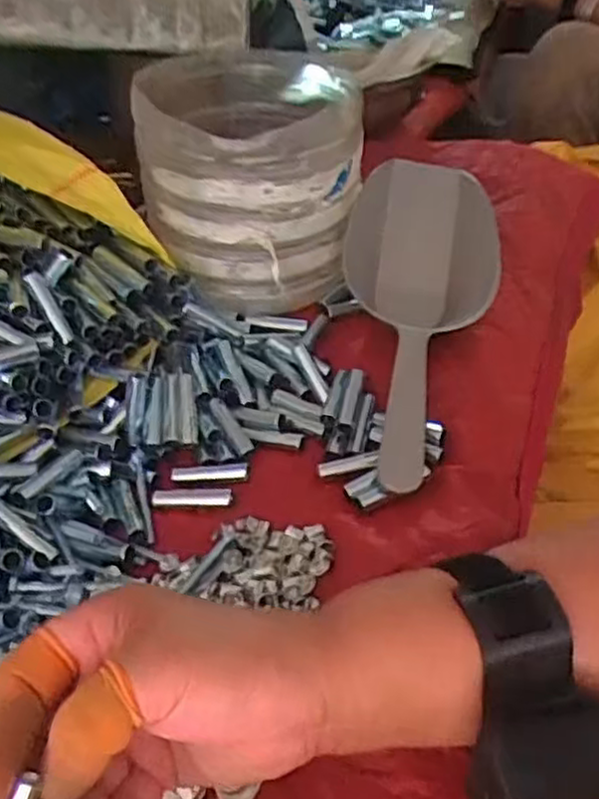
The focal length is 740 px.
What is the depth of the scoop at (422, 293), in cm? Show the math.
Edges: (374, 169), (424, 477)
True span ≈ 21.2 cm
Span in the image = √((424 - 374)² + (477 - 169)²) = 312 px
Depth = focal length × true span / span in the image = 740 × 21.2 / 312 = 50.3 cm
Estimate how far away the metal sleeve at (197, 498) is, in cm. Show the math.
Edges: (151, 497), (233, 497)
True span ≈ 4.9 cm
Span in the image = 233 - 151 = 82 px
Depth = focal length × true span / span in the image = 740 × 4.9 / 82 = 44.2 cm
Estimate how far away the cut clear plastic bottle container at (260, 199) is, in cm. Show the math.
Edges: (247, 49), (245, 315)
True span ≈ 19.7 cm
Span in the image = √((247 - 245)² + (315 - 49)²) = 266 px
Depth = focal length × true span / span in the image = 740 × 19.7 / 266 = 54.8 cm
